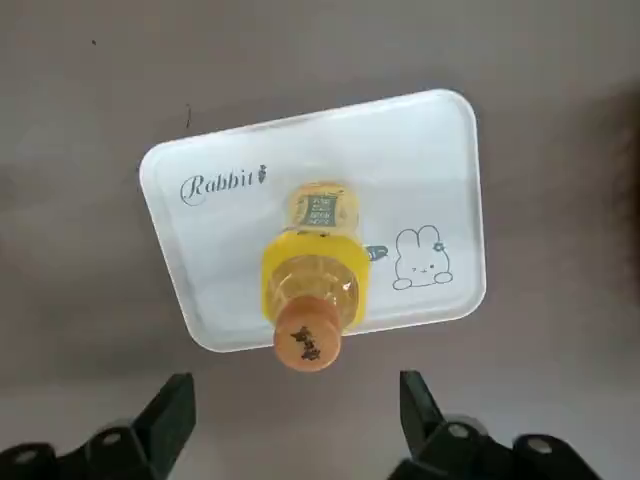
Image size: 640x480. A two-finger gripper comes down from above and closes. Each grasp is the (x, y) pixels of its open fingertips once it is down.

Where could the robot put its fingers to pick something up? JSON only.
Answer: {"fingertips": [[228, 306], [392, 287]]}

